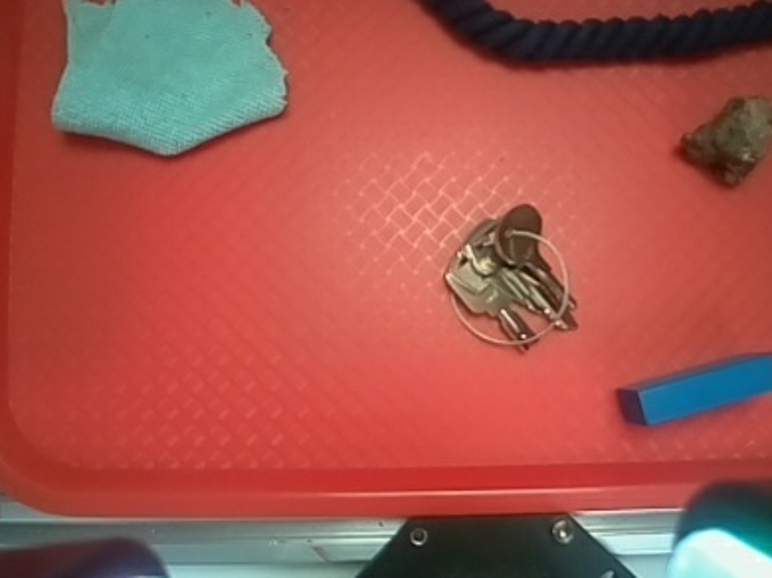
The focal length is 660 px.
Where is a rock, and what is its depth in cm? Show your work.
Position in the image: (735, 139)
Endpoints: (703, 169), (770, 102)
Span in pixels = sqrt((770 - 703)^2 + (169 - 102)^2) = 95 px
Real span ≈ 3.8 cm
Depth = focal length * real span / span in pixels = 660 * 3.8 / 95 = 26.4 cm
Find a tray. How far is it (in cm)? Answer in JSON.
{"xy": [234, 402], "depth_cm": 28.6}
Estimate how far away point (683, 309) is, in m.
0.29
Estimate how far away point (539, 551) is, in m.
0.27
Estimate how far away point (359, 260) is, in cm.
29.0
